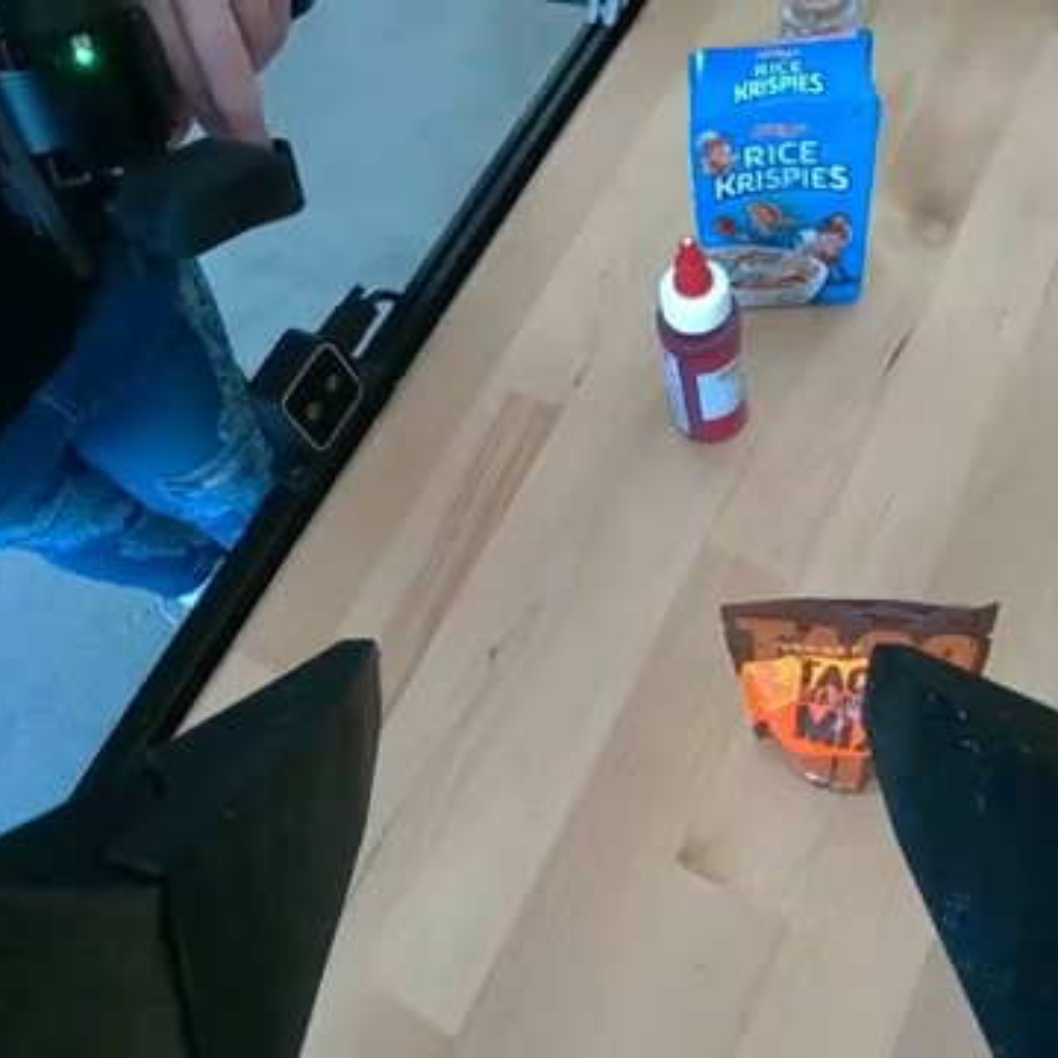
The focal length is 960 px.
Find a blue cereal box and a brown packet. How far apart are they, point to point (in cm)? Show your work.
Blue cereal box: pixel (786, 101), depth ≈ 37.2 cm
Brown packet: pixel (803, 642), depth ≈ 29.9 cm
Gap across the image ≈ 20.3 cm
Depth gap = 37.2 - 29.9 = 7.3 cm
Straight-line distance = √(gap across the image² + depth gap²) = √(20.3² + 7.3²) = 21.6 cm
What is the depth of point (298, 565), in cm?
47.8
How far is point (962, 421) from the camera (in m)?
0.428
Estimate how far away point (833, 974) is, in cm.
34.5
